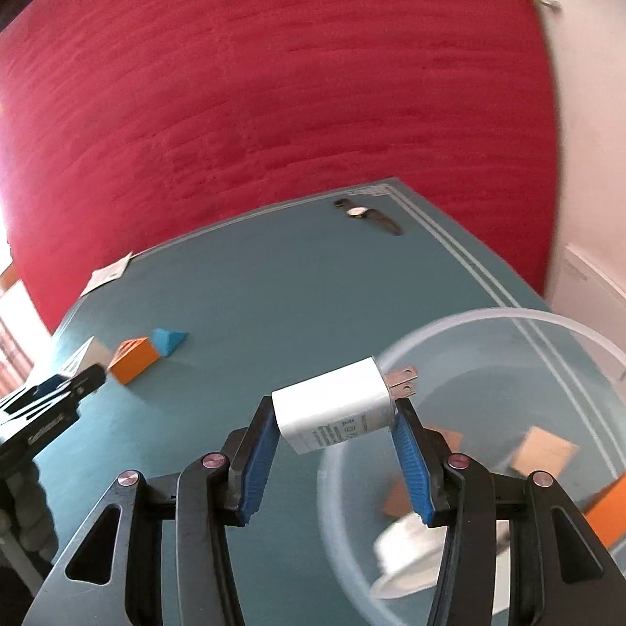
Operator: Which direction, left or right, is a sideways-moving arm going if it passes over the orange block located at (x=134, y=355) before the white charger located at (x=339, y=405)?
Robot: Right.
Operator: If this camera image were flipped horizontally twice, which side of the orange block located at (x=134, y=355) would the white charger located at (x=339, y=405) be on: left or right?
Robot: Right.
